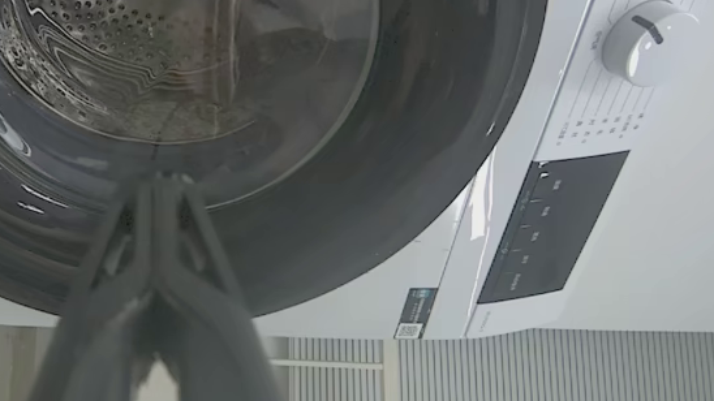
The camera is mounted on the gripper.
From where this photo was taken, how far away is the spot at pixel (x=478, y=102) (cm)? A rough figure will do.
44 cm

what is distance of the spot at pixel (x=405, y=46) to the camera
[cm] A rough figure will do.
43 cm

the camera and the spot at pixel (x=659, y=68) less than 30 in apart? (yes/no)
Yes

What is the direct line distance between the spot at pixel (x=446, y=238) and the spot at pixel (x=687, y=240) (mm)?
239 mm

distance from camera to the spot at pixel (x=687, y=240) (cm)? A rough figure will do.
67 cm

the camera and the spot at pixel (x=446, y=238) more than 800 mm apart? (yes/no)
No

